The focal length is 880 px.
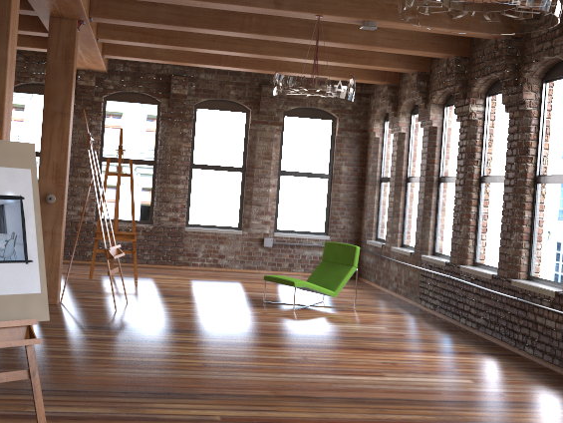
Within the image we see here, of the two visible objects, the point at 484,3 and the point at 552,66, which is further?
the point at 552,66

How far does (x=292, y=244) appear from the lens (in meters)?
14.9

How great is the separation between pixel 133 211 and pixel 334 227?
152 inches

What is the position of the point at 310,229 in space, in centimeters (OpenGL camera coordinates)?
(50, -32, -1511)

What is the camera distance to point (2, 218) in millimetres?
4565

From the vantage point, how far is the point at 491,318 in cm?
920

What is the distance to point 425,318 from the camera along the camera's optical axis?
1052 centimetres

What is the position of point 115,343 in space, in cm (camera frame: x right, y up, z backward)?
(-142, -113, -762)

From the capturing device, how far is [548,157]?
28.1 feet

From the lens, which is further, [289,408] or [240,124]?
[240,124]

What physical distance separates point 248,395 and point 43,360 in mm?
1724

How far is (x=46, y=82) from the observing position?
9.54 m

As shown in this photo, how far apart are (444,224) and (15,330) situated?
7656mm

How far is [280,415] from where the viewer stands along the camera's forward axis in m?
5.56

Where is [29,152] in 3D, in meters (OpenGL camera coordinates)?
(-1.34, 0.32, -4.76)

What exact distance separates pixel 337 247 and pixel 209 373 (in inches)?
187

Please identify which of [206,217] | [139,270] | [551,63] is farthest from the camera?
[206,217]

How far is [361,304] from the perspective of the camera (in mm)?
11452

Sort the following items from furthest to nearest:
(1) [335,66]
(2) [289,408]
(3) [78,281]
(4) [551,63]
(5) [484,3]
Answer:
1. (1) [335,66]
2. (3) [78,281]
3. (4) [551,63]
4. (2) [289,408]
5. (5) [484,3]

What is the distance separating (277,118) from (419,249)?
13.4 feet

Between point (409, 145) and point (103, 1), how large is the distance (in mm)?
5335

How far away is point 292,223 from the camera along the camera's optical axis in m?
15.1

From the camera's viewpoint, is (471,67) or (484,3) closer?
(484,3)
